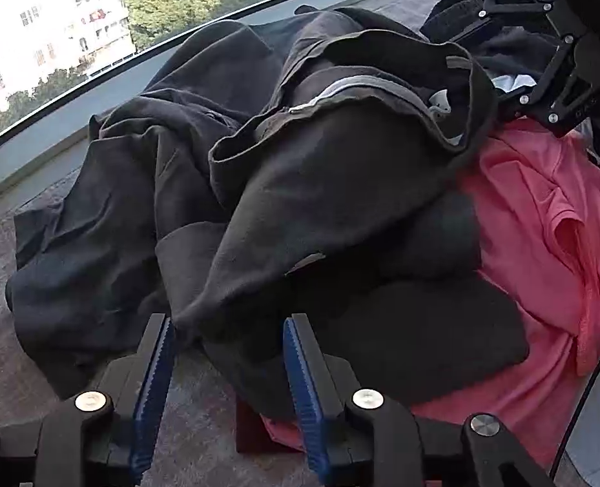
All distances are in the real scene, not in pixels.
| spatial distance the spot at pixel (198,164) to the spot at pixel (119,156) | 5.2 cm |
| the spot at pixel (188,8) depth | 35.2 cm |
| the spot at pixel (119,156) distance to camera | 22.3 cm |
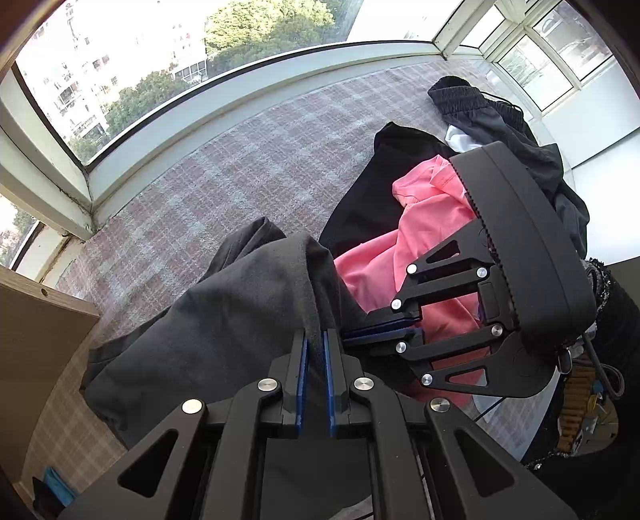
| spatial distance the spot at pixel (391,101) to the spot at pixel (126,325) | 44.1 cm |
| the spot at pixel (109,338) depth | 15.9 cm |
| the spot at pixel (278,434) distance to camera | 6.6 cm |
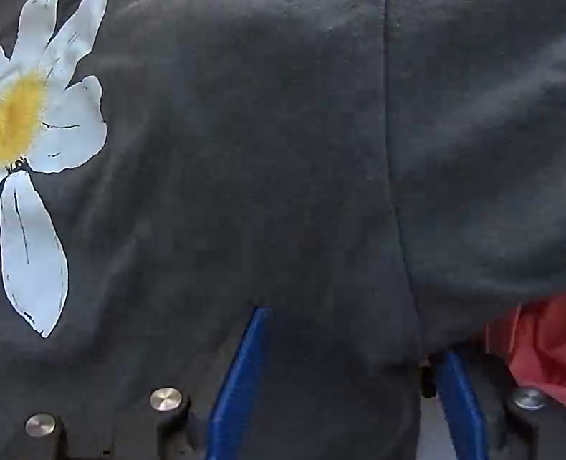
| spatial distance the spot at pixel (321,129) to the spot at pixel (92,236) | 9.9 cm |
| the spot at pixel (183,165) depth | 13.3 cm |
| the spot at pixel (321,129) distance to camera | 10.1 cm |
